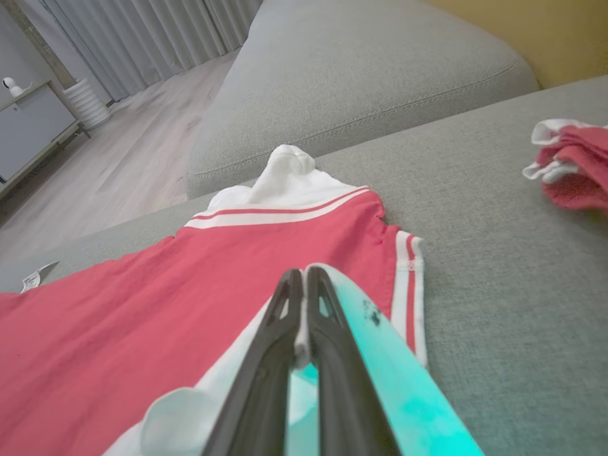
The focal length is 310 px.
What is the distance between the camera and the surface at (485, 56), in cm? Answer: 43
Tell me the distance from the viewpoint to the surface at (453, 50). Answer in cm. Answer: 45
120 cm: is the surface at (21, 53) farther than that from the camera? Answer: yes
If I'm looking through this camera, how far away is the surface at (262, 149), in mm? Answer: 469
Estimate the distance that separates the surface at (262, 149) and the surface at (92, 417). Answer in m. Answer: 0.38
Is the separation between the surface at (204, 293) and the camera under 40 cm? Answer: yes
